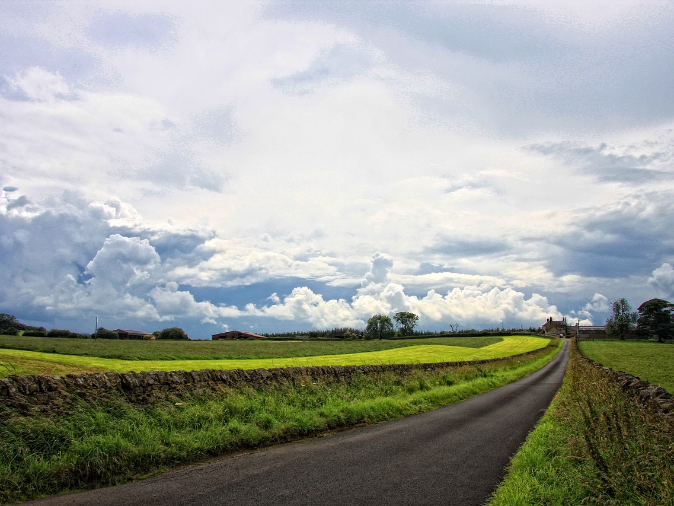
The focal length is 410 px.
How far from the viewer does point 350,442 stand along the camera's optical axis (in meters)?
10.3

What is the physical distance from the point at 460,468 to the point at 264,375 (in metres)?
7.44

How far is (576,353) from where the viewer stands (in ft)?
229

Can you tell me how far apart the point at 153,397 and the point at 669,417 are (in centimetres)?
1105

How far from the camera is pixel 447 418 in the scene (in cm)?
1406

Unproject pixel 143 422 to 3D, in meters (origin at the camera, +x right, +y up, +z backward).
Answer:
(-4.36, -3.83, -9.14)

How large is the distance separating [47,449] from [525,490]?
28.4 feet

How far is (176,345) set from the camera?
6914 centimetres

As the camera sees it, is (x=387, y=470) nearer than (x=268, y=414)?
Yes

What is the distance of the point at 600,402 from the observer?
1065cm

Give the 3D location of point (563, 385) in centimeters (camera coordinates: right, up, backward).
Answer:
(1383, -813, -2523)

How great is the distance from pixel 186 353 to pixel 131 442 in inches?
1832

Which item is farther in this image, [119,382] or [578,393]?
[578,393]

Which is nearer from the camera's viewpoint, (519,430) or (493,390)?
(519,430)

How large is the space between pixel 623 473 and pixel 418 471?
134 inches

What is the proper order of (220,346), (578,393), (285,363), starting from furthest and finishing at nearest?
(220,346)
(285,363)
(578,393)

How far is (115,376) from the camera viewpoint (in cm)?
1006

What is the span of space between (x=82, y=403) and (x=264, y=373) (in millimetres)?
6028

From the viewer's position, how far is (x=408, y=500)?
6677 millimetres

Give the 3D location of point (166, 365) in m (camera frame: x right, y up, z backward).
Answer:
(-14.95, -9.90, -35.71)

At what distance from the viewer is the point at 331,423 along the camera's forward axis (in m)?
12.1

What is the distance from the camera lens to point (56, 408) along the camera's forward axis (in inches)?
332

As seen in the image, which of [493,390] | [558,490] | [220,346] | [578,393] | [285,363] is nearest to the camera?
[558,490]
